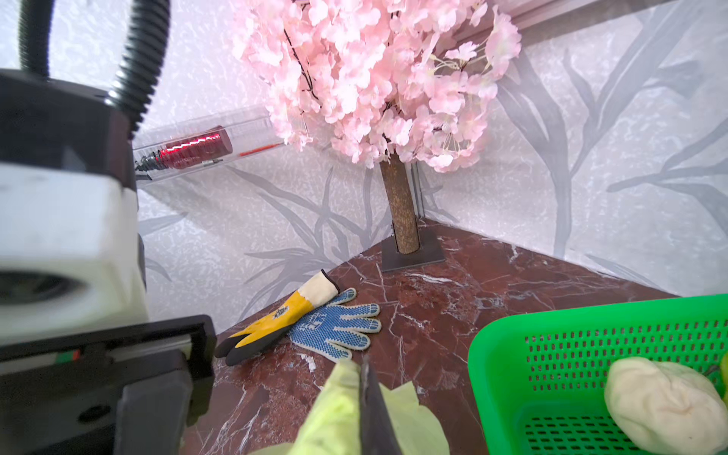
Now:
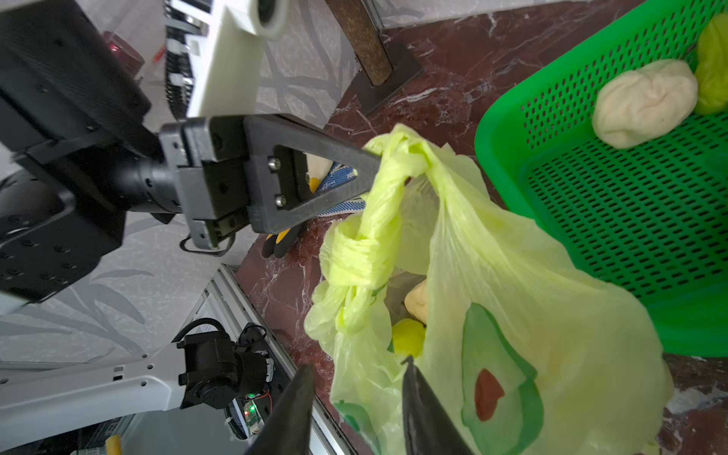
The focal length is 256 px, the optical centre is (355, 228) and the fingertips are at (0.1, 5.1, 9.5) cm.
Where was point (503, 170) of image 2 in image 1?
[493, 402]
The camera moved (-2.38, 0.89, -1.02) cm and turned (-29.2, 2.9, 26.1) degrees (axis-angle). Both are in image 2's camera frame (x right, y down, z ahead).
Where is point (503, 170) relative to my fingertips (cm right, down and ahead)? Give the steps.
Match in image 1: (493, 402)
Lens distortion: small, but non-square pixels can throw off triangulation
Estimated depth ≈ 26.8 cm
Right of the camera ≈ 15.6 cm
Down from the camera ≈ -5.8 cm
From the fingertips = (right, down, depth) - fingertips = (15.6, -5.8, 26.8) - (0.1, 5.1, 9.5) = (15.5, -10.9, 17.3) cm
If I closed now, would that point be between the fingertips? no
